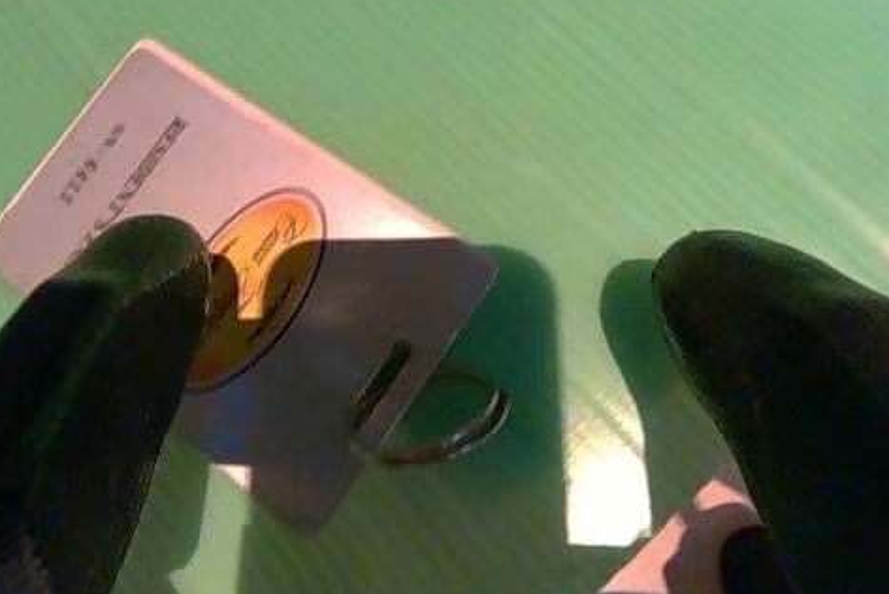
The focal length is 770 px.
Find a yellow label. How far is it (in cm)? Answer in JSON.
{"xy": [264, 249], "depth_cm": 12.3}
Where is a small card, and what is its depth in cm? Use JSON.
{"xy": [336, 278], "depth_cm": 12.0}
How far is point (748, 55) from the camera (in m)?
0.137
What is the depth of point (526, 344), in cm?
12.0
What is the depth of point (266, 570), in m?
0.112
